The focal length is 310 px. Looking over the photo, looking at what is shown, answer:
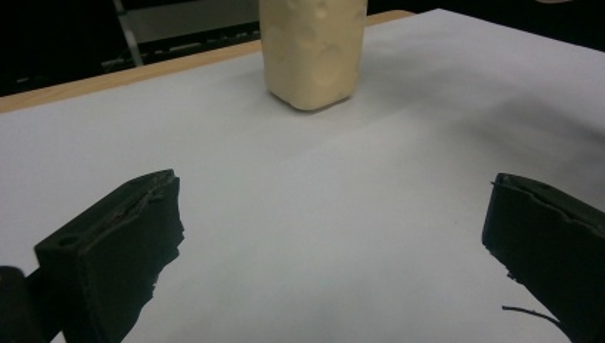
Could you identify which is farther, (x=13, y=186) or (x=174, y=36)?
(x=174, y=36)

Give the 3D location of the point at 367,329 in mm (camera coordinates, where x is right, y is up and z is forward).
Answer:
(34, -83, 163)

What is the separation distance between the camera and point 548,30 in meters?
0.62

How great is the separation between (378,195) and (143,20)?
65.58 inches

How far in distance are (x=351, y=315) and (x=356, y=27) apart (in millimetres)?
244

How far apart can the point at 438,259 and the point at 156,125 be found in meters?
0.28

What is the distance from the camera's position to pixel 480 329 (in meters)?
0.16

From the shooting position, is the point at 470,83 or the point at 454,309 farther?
the point at 470,83

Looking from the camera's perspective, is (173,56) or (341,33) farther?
(173,56)

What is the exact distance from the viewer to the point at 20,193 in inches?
9.23

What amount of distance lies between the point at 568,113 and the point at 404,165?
0.21 m

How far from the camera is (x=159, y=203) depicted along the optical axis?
0.07 meters

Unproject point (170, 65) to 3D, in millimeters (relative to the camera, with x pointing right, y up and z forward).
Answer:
(-194, 156, 452)

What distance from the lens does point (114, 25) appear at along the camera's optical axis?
1.43 m

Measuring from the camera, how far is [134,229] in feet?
0.22

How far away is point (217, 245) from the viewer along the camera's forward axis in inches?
7.95

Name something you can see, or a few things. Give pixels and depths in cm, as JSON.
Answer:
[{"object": "cup", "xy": [311, 50], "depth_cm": 27.5}]

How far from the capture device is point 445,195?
0.24m
